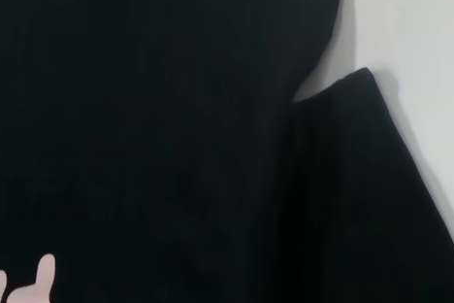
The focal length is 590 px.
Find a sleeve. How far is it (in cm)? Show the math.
Position in the image: (371, 240)
Edge pixels: (280, 287), (442, 219)
Size in the image = √((442 - 280)² + (287 - 219)²) = 176 px
Physical size ≈ 7.0 cm
Distance = focal length × physical size / size in the image = 590 × 7.0 / 176 = 23.5 cm
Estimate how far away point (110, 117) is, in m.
0.34
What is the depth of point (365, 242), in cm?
23.5
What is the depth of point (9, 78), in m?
0.40
